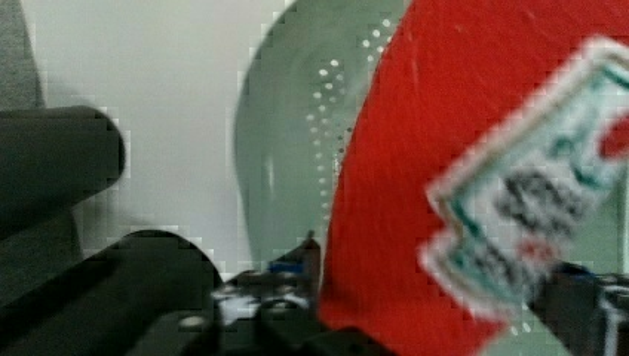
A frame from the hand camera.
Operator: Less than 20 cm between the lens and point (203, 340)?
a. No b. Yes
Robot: b. Yes
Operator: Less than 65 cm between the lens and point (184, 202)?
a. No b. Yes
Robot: b. Yes
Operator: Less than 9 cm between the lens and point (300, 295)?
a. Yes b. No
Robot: b. No
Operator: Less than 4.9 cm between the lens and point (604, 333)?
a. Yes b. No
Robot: b. No
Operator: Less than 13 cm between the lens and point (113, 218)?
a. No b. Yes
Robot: a. No
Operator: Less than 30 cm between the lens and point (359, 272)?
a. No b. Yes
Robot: b. Yes
